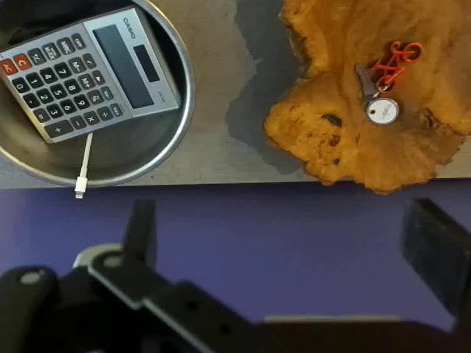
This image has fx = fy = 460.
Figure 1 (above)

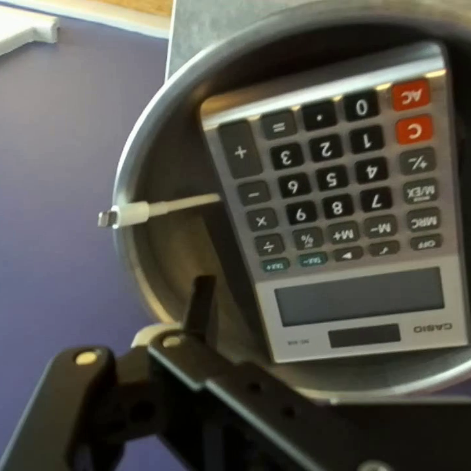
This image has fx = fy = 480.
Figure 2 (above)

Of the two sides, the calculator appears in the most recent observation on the right.
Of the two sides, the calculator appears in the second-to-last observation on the left.
